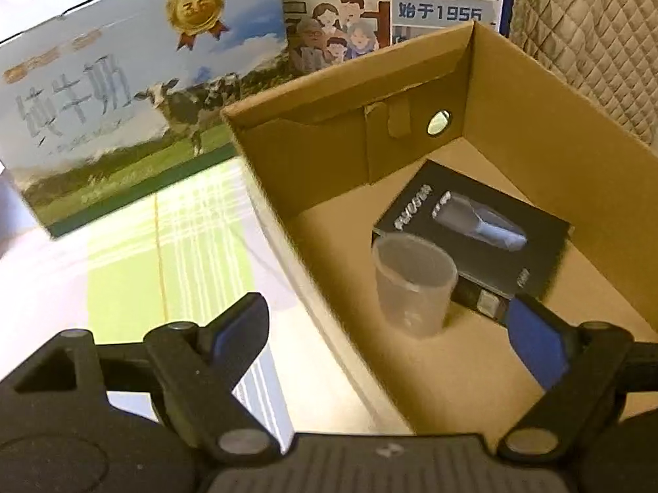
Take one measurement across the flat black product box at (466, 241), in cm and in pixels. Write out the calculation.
Real size ≈ 12.8 cm
Edge pixels: (389, 205), (553, 281)
Size in pixels = √((553 - 389)² + (281 - 205)²) = 181 px
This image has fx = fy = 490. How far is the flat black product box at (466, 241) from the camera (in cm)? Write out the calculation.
Distance = focal length × real size / size in pixels = 490 × 12.8 / 181 = 34.7 cm
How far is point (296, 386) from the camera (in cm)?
31.0
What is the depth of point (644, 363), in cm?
8.5
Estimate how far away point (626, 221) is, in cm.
31.9
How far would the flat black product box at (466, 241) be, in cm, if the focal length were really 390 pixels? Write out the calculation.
Distance = focal length × real size / size in pixels = 390 × 12.8 / 181 = 27.6 cm
